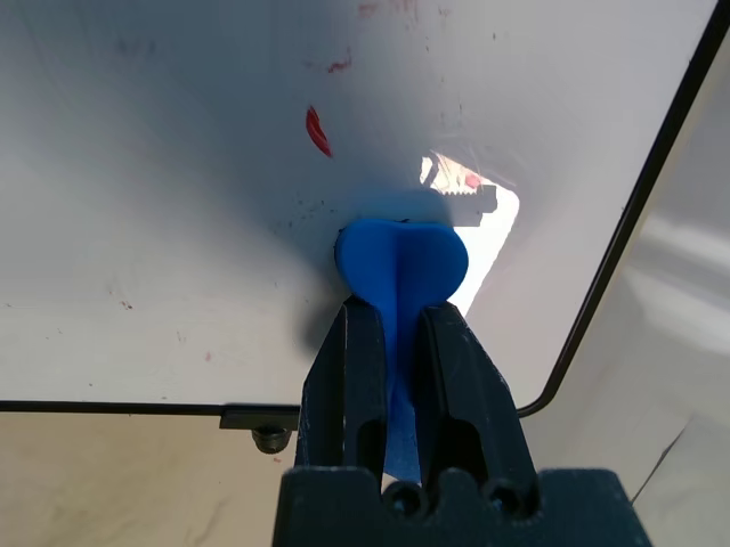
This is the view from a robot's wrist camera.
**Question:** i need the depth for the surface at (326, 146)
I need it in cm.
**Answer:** about 11.5 cm

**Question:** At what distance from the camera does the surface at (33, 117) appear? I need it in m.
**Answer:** about 0.104 m

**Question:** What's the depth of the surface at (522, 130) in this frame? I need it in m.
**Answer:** about 0.114 m

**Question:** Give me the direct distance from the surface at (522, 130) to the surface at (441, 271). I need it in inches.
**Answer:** about 1.6 in

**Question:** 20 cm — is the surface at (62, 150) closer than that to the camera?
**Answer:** yes

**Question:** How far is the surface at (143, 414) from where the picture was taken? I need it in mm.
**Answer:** about 161 mm

